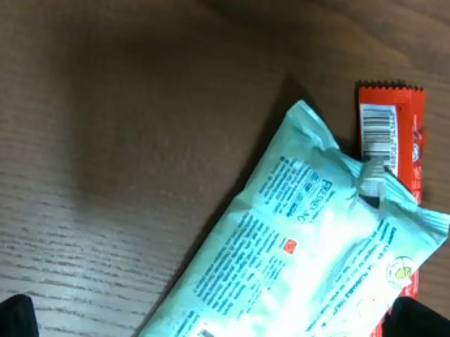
Which direction, left or right as seen in the image, should the teal packet at column 270, row 312 be nudged to get it closer to the crinkled red packet at column 391, row 104?
Right
If the teal packet at column 270, row 312 had been mistakenly moved to exactly where the crinkled red packet at column 391, row 104 is, which way would it need to go back in the image, left or right?
Left
If this photo were rotated 180 degrees, which would then sit nearer the bottom edge, the crinkled red packet at column 391, row 104 or the teal packet at column 270, row 312?
The crinkled red packet
